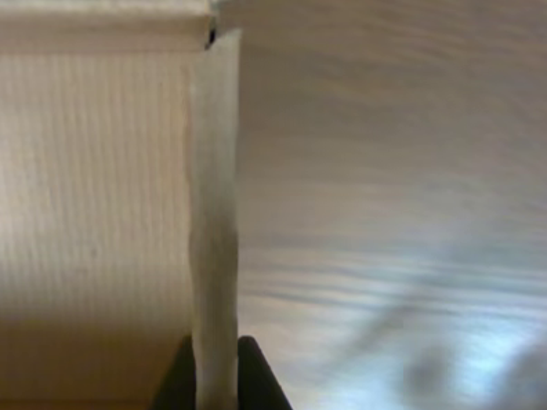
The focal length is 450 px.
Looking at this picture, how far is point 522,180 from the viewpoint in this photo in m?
0.315

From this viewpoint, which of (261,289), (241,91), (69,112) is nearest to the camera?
(69,112)

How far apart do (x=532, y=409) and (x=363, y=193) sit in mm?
207

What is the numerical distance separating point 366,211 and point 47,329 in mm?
205

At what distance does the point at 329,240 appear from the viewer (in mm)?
300

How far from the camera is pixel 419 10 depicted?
0.940ft

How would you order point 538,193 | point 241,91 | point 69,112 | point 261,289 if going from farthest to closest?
point 538,193 → point 261,289 → point 241,91 → point 69,112

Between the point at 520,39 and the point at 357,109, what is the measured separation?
0.114 meters

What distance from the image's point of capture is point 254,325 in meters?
0.301

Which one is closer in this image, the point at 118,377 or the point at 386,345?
the point at 118,377

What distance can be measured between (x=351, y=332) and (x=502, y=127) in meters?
0.167

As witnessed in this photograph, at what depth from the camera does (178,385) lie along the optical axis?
0.227 ft

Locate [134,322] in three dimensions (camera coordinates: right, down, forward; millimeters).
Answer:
(-56, 47, 175)

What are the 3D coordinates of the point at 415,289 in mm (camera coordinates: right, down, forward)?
(95, 57, 315)

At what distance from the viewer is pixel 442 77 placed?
0.970ft

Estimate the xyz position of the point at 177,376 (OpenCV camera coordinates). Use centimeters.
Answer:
(-1.6, 2.8, 7.2)

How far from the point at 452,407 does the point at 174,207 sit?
0.890 ft

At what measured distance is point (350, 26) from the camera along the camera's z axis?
281 mm

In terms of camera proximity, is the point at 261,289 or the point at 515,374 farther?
the point at 515,374

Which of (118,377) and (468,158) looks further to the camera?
(468,158)

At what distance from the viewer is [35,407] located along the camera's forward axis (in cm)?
16.2

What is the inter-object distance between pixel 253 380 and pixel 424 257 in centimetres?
26.2

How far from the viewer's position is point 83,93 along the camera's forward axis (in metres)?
0.165
